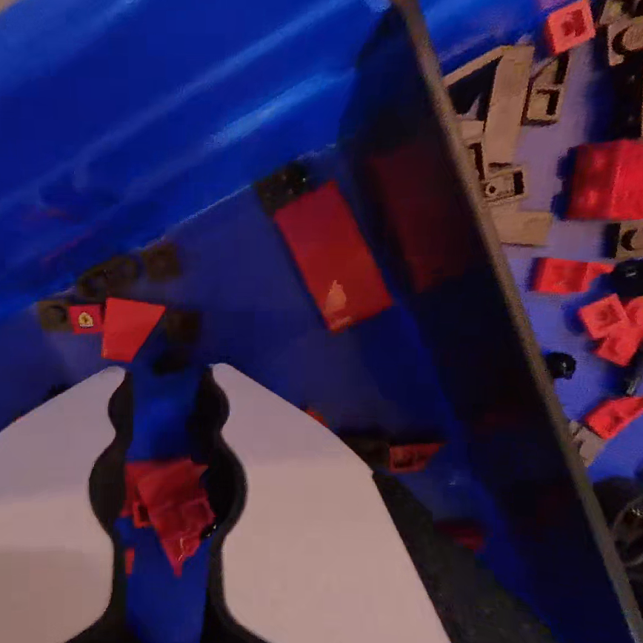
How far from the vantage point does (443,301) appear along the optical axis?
0.12 metres

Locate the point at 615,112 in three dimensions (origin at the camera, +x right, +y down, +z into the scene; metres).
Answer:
(0.061, -0.044, 0.163)

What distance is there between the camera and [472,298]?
0.10m

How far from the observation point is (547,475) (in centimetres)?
10.2

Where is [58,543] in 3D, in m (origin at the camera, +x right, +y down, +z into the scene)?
(-0.035, 0.030, 0.071)

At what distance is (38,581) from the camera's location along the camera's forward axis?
65 mm

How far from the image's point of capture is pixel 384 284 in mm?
151

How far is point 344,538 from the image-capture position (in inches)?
3.26

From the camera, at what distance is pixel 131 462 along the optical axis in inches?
6.05

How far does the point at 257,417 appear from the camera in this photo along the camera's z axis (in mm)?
108

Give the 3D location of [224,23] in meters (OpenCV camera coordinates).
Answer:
(-0.011, -0.029, 0.064)

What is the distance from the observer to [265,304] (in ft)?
0.50
